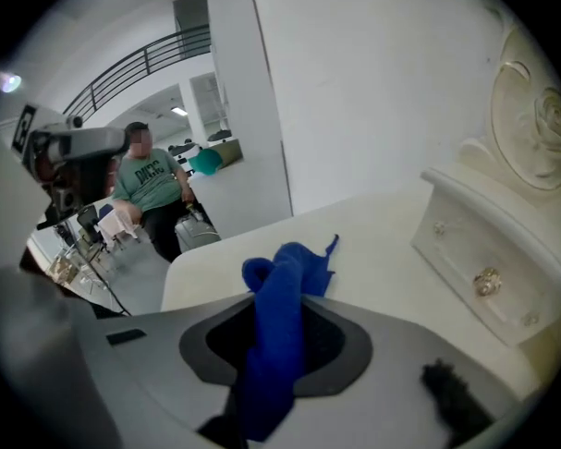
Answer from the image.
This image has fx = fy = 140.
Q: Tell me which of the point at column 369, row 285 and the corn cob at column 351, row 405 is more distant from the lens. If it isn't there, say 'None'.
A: None
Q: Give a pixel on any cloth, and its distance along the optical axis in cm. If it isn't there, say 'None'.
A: column 281, row 297, 8.6 cm
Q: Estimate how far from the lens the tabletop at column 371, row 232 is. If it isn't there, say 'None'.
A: 16.2 cm
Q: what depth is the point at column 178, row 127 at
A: 319.7 cm
